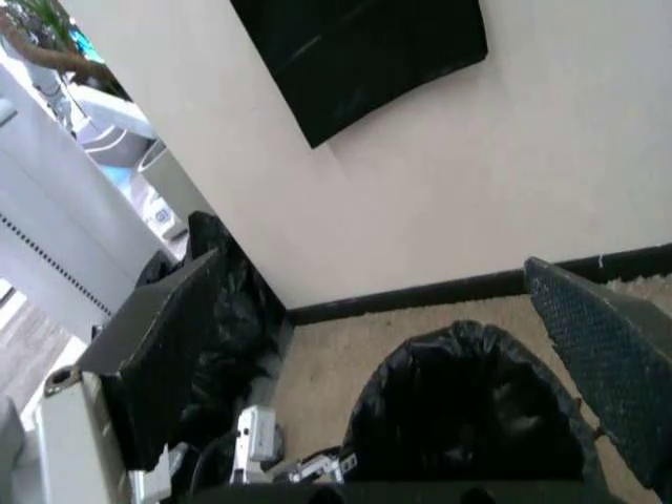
Checking the point at <596, 318> against the point at <522, 27>, the one with less depth is the point at <596, 318>.
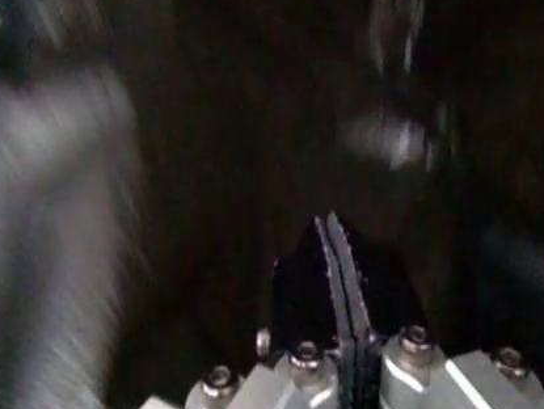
Checking the point at <392, 292> against the point at <300, 371>, the one with less depth is the point at <300, 371>.
